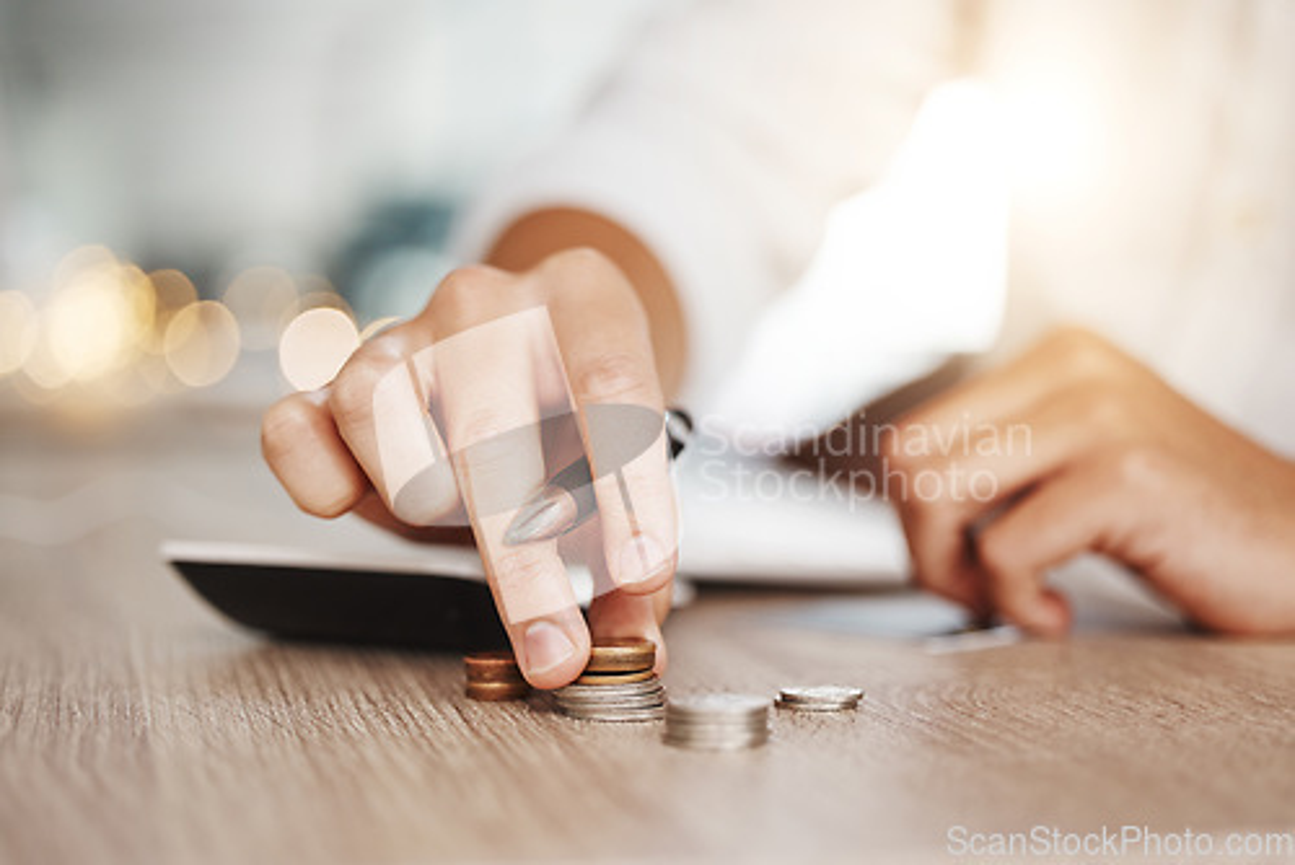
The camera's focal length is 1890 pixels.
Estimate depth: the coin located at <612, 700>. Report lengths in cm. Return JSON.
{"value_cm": 39.5}

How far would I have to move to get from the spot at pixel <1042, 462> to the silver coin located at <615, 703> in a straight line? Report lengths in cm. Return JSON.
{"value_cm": 22.3}

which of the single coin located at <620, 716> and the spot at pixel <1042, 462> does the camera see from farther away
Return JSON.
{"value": "spot at pixel <1042, 462>"}

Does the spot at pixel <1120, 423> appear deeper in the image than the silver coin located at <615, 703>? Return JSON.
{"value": true}

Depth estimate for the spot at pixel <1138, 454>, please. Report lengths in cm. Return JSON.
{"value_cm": 56.3}

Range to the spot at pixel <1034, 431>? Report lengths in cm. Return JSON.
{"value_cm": 57.5}

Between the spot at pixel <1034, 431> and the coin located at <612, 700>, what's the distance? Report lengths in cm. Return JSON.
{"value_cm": 22.6}

